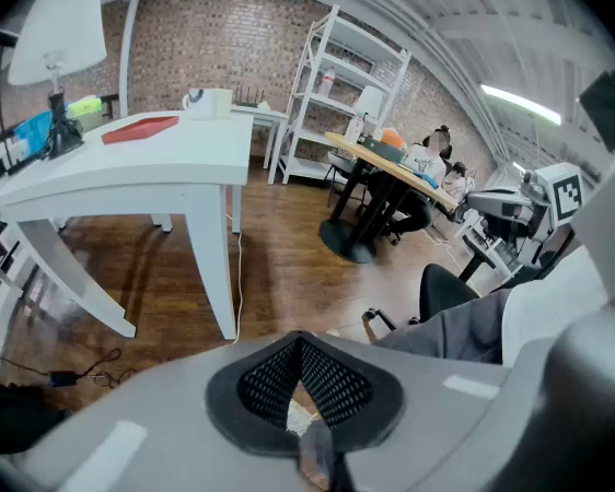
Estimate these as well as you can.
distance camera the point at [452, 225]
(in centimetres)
279.8

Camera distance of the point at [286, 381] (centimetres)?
8.0

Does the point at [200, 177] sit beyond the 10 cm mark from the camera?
yes

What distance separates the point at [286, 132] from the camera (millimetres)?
1958

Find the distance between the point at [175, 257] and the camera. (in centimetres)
88.3

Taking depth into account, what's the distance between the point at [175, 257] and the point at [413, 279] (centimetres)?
202.6

